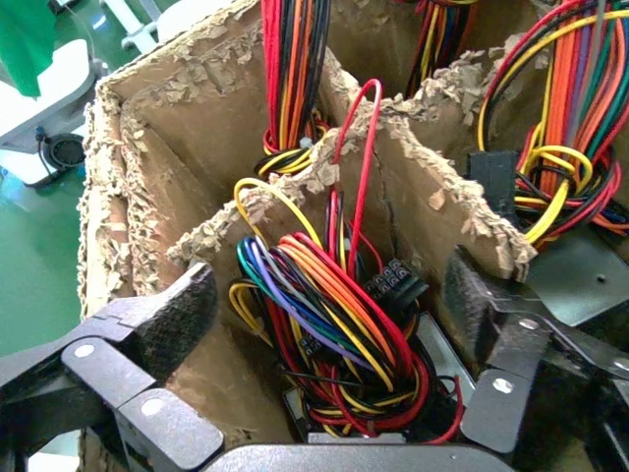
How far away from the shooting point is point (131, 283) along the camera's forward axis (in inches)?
5.56

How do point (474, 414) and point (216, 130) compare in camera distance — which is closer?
point (474, 414)

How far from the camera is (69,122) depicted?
160.3 cm

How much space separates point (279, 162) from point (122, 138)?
74mm

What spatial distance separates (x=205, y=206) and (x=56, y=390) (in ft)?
0.541

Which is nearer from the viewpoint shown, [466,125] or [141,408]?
[141,408]

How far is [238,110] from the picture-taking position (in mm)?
228

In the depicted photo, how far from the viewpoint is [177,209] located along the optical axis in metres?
0.203

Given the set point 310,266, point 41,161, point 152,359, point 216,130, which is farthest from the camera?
point 41,161

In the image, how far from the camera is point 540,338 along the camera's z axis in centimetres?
9.5

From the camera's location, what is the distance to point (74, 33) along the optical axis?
219.0 cm

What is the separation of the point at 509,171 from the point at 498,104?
0.045m

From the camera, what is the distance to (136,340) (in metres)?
0.104

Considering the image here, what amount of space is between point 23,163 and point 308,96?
74.02 inches

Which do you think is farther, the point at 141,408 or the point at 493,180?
the point at 493,180

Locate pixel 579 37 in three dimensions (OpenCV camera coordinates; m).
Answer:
(0.081, -0.061, 0.134)

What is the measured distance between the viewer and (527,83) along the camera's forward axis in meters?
0.162

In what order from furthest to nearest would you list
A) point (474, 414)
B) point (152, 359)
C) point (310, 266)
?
point (310, 266) > point (152, 359) > point (474, 414)

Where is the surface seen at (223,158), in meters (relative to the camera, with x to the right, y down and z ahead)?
(-0.052, -0.044, 0.246)

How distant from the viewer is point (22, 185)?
1.780 m

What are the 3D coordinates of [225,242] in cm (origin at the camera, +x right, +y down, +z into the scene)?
(-3.3, 0.2, 16.0)

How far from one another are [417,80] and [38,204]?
1.860 meters

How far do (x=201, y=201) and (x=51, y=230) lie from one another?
160.9cm
